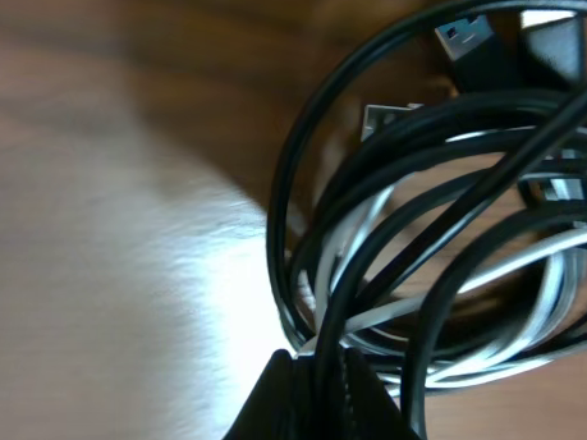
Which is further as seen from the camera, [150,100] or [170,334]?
[170,334]

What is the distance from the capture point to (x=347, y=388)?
7.2 centimetres

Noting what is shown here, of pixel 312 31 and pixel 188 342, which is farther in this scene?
pixel 188 342

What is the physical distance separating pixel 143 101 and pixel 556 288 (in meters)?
0.14

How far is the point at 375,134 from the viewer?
10.4 centimetres

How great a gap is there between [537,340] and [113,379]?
0.14 m

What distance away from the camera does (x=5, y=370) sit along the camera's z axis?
0.13 m

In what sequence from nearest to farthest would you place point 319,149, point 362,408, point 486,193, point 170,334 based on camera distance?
point 362,408, point 486,193, point 319,149, point 170,334

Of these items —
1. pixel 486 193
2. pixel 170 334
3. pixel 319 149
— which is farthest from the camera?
pixel 170 334

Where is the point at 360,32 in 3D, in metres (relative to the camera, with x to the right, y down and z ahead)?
(0.017, -0.047, 0.104)

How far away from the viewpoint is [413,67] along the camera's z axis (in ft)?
0.35

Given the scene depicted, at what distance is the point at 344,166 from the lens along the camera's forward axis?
0.353 ft

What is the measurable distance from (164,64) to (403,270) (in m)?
0.08

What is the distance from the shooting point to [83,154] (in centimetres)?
10.8

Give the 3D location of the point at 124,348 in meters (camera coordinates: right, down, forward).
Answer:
(-0.053, 0.041, 0.134)

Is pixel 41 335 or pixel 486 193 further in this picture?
pixel 41 335

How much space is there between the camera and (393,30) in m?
0.10

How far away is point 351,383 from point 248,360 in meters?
0.08

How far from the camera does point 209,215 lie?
119 mm

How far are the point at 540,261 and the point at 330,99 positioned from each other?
88mm

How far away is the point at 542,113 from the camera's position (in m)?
0.10

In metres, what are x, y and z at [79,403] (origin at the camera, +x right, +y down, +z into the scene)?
(-0.071, 0.061, 0.141)

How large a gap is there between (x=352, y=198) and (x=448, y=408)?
0.11 meters
